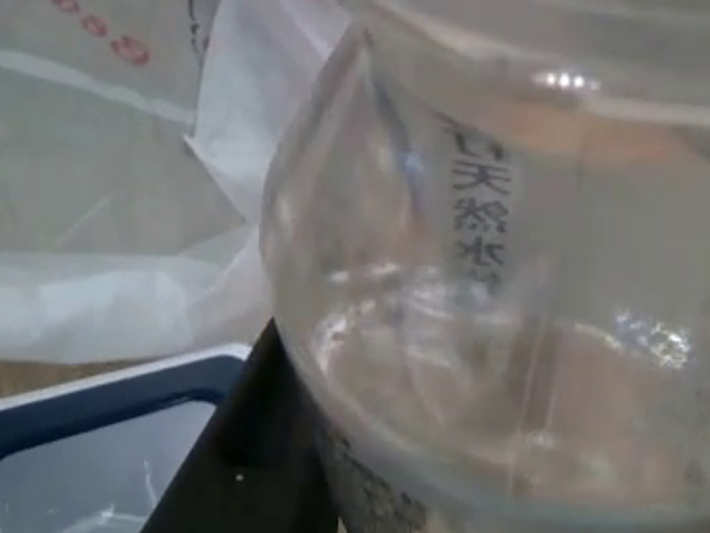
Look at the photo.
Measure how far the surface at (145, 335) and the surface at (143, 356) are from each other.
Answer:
0.7 centimeters.
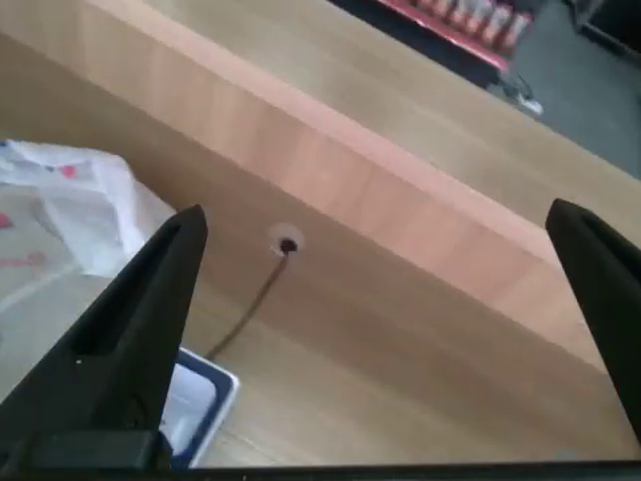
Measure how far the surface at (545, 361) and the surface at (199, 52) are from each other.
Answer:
57.5 centimeters.
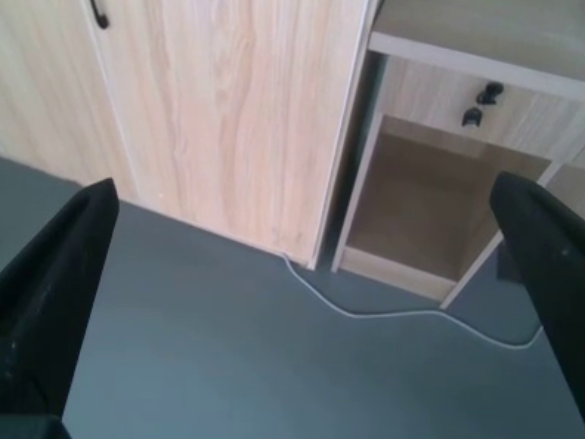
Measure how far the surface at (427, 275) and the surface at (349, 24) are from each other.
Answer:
63.7 centimeters.
